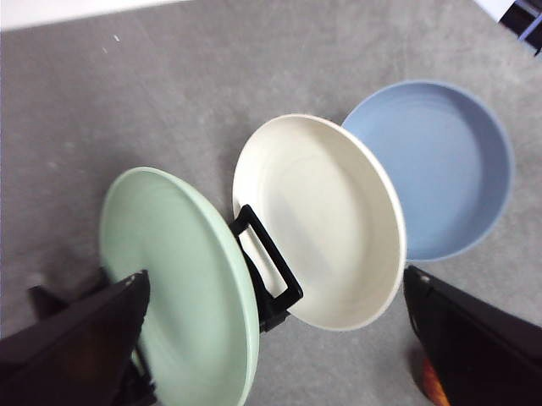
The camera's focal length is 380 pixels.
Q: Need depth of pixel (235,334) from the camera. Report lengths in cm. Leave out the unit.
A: 26.5
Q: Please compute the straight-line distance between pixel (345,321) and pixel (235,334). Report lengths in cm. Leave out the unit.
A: 12.1
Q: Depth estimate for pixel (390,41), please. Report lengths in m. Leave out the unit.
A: 0.700
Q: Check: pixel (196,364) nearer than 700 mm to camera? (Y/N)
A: Y
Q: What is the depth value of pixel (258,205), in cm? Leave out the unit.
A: 40.8
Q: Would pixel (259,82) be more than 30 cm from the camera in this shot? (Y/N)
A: Y
